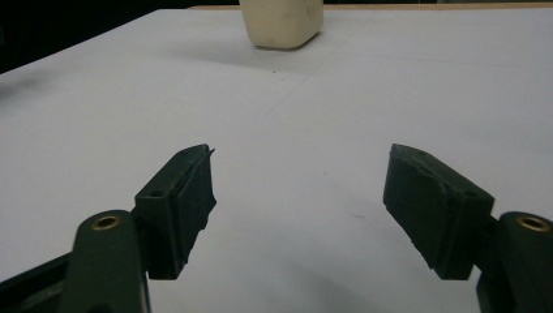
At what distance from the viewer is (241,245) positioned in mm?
151

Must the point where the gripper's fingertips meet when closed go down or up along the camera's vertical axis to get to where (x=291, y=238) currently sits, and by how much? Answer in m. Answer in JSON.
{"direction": "down", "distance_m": 0.037}

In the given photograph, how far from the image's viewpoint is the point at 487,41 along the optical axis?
0.909ft

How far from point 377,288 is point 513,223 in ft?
0.248

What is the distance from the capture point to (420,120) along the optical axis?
8.05 inches

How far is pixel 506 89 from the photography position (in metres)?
0.214

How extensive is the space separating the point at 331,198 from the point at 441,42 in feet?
0.773

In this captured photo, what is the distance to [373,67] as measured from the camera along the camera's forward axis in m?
0.277

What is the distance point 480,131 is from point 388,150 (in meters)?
0.063

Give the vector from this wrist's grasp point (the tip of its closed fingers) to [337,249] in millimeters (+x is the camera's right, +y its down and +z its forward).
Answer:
(22, 40, 29)

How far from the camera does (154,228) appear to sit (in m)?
0.069

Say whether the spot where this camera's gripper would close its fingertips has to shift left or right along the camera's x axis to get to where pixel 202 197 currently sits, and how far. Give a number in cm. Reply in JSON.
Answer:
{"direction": "left", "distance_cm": 3.2}

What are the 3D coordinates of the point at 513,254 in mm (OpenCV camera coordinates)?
(47, 20, 56)

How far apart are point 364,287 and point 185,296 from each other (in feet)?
0.274

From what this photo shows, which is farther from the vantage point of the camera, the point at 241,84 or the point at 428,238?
the point at 241,84

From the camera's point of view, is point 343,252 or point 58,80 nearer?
point 343,252

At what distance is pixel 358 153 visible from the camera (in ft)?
0.624

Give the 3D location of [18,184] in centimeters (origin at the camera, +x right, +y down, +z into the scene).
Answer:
(-20.6, 2.3, 22.6)

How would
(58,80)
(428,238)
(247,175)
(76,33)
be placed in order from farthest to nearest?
(76,33) → (58,80) → (247,175) → (428,238)

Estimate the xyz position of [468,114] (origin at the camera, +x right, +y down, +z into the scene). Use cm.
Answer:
(13.7, -3.0, 20.0)

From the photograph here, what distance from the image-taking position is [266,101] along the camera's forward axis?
0.261 meters

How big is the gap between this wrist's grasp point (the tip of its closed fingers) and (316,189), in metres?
0.063

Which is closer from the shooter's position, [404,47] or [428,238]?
[428,238]

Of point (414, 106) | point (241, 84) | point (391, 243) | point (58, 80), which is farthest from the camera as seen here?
point (58, 80)

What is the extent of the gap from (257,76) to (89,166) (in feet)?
0.583

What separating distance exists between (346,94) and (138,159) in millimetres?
181

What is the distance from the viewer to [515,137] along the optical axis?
6.95 inches
